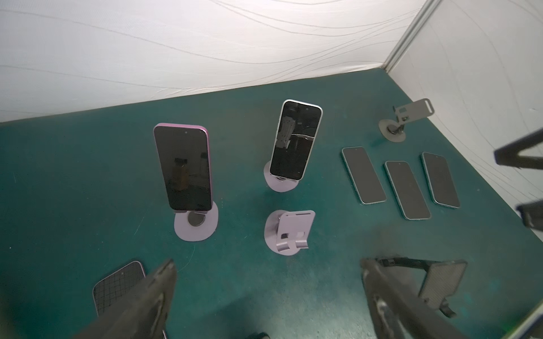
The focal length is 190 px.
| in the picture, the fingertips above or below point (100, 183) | Below. |
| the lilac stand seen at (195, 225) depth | 0.367 meters. |
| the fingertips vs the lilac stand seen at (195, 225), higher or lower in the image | Lower. |
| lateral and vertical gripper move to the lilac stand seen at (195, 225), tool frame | 0.141 meters left, then 0.177 meters down. |
